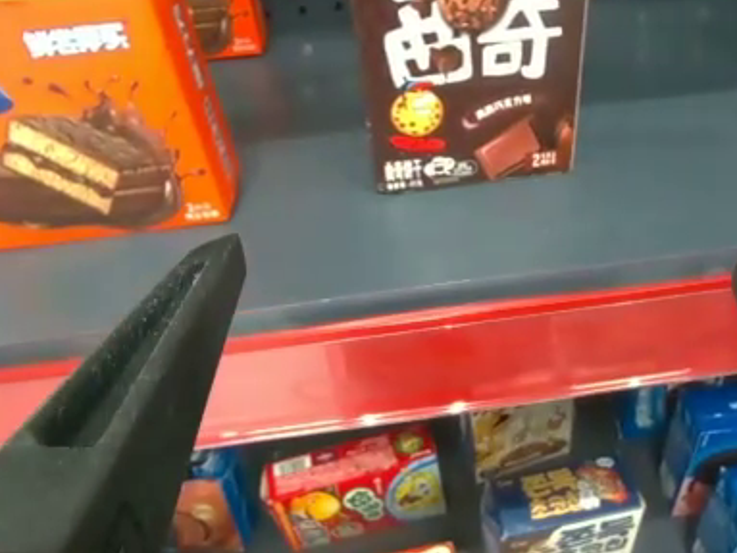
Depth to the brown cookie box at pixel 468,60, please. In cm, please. 24.6 cm.
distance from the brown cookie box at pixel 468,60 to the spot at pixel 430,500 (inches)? 18.4 in.
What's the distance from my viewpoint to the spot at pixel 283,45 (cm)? 44.2 cm.
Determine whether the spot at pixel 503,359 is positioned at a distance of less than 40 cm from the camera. Yes.
